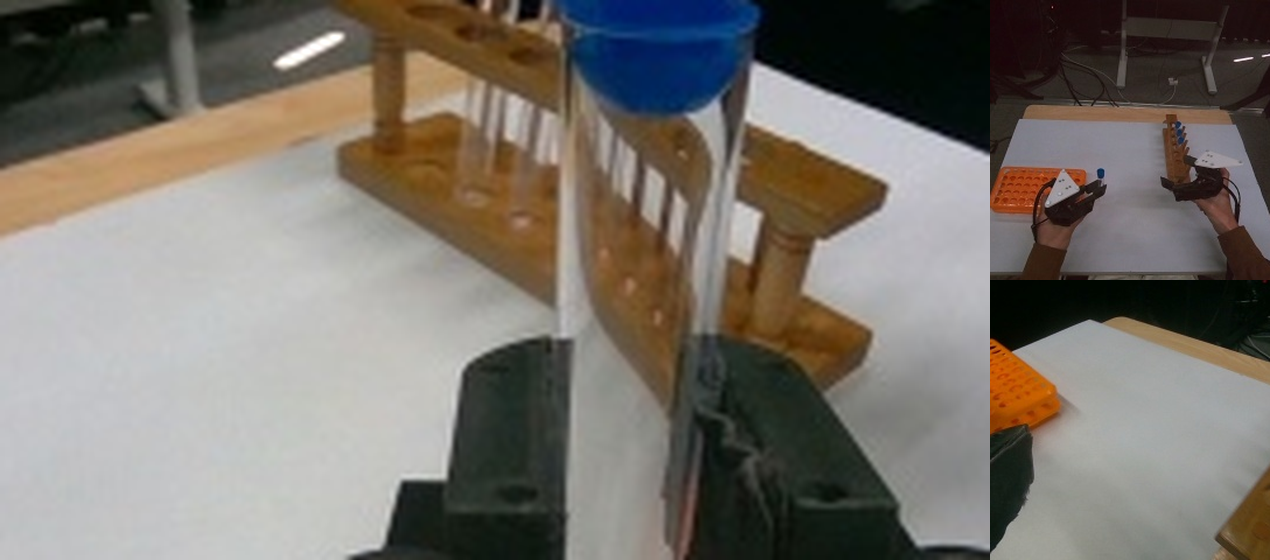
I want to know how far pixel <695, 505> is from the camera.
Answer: The depth is 8.7 centimeters.
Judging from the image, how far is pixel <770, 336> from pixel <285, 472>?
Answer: Best guess: 16.8 centimeters.
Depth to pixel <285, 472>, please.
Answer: Somewhere near 31.8 centimeters.
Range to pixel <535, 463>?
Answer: Depth: 8.0 centimeters.
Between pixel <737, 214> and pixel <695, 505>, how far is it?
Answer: Estimated: 39.3 centimeters.
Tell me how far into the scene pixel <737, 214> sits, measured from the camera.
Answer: Roughly 46.6 centimeters from the viewpoint.
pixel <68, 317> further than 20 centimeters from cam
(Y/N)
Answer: Y
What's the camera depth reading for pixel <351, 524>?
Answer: Roughly 30.1 centimeters from the viewpoint.
